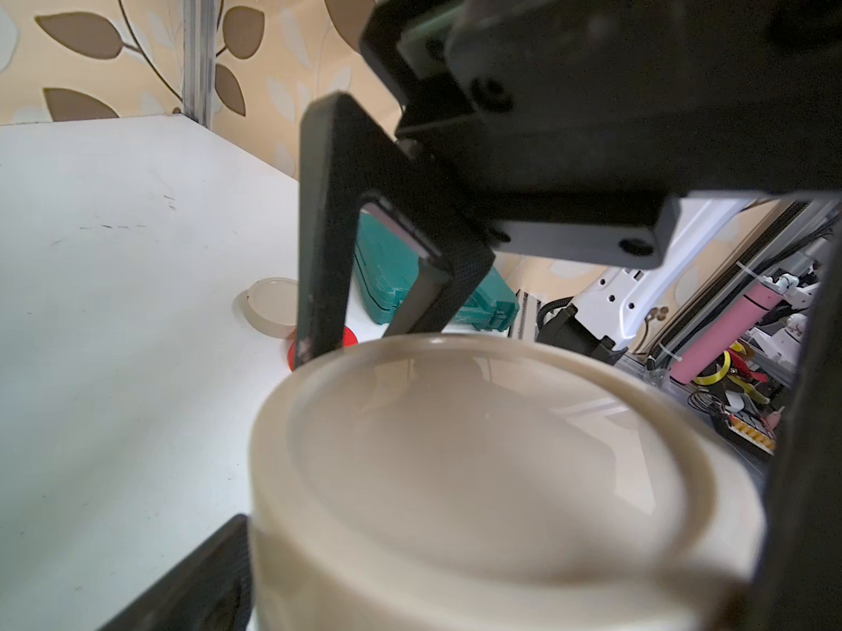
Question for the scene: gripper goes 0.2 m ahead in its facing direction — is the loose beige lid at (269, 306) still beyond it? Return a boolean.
True
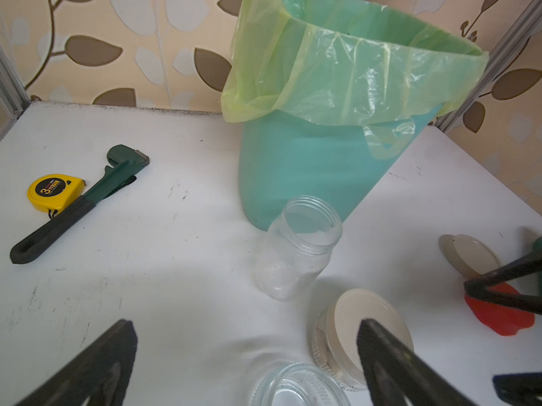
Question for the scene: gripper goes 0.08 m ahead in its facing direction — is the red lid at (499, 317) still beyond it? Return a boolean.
True
